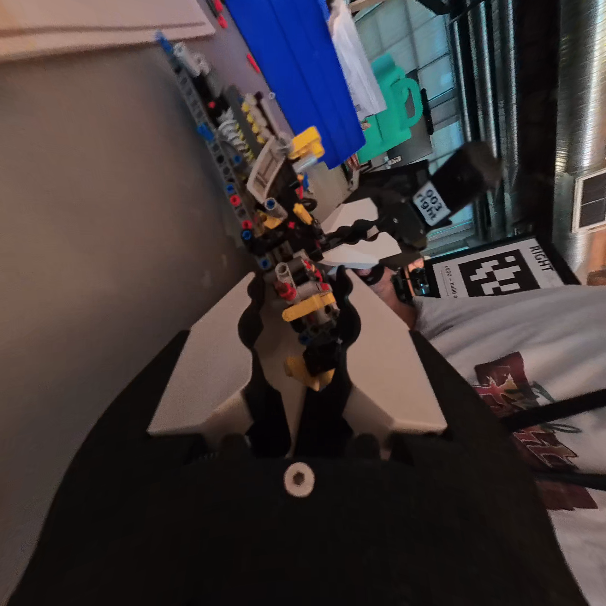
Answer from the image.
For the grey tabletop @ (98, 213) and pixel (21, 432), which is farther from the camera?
the grey tabletop @ (98, 213)

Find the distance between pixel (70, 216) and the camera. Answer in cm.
10.8 cm

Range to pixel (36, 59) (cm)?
11.2 cm

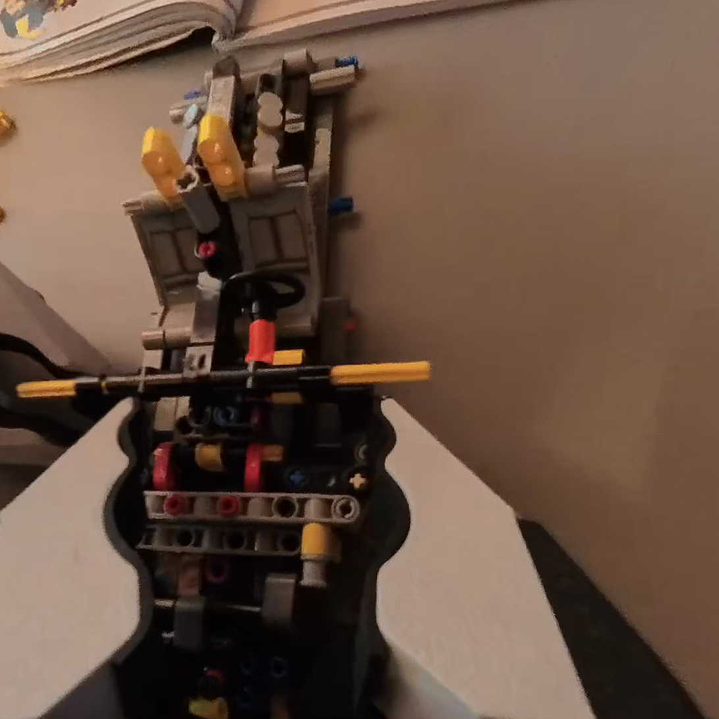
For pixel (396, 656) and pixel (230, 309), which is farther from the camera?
pixel (230, 309)

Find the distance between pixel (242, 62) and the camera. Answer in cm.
25.1 cm

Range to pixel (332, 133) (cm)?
22.2 cm

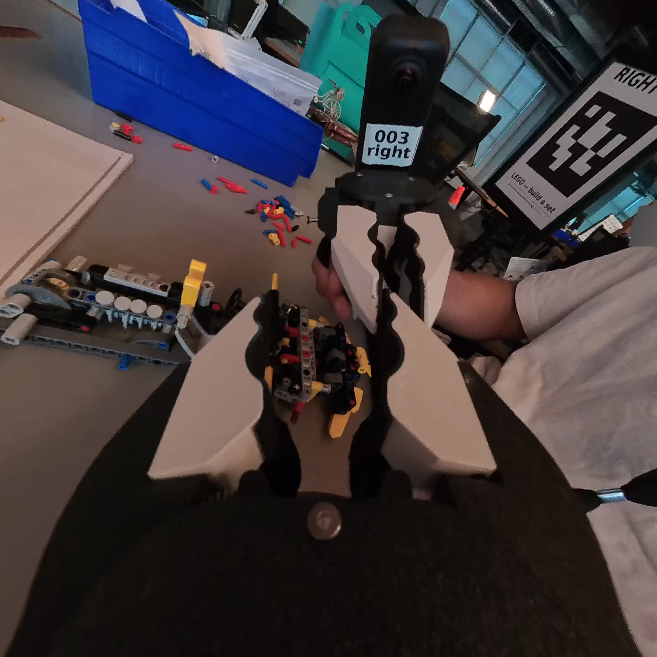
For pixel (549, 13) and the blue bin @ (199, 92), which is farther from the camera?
pixel (549, 13)

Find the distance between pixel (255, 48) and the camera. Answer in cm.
34.1 cm

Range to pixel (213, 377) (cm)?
8.5 cm

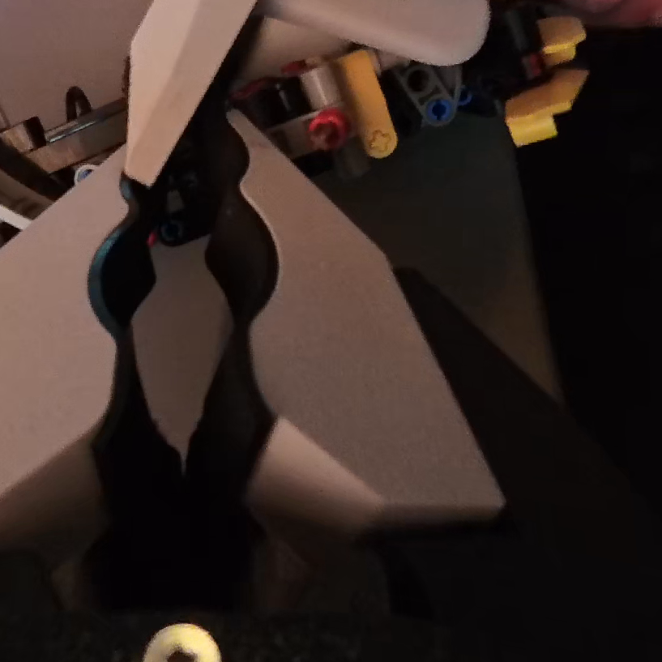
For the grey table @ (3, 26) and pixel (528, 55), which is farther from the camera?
the grey table @ (3, 26)

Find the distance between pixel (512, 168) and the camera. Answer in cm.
21.2 cm

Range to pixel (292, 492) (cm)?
7.3 cm

